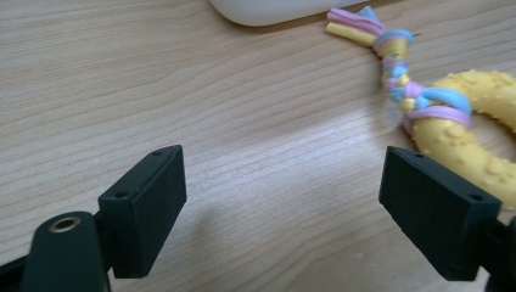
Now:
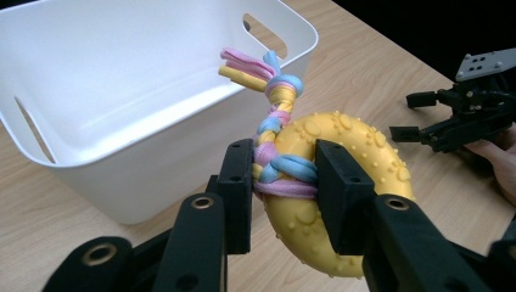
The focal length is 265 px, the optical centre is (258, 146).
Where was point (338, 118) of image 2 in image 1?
moved
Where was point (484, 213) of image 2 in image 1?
out of view
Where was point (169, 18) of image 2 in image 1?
out of view
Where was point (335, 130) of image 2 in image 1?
moved
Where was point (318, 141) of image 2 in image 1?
moved
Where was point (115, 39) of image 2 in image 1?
out of view
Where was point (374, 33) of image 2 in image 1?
out of view
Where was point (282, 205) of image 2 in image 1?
moved
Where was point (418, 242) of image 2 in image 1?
on the gripper
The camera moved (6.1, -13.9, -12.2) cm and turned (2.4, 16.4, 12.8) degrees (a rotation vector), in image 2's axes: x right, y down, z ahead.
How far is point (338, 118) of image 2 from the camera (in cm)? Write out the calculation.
Same point in image 1: it moved, so can't triangulate
Depth ≈ 10.7 cm
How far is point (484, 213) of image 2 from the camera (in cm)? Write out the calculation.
Same point in image 1: out of view, so can't triangulate
Depth ≈ 34.3 cm
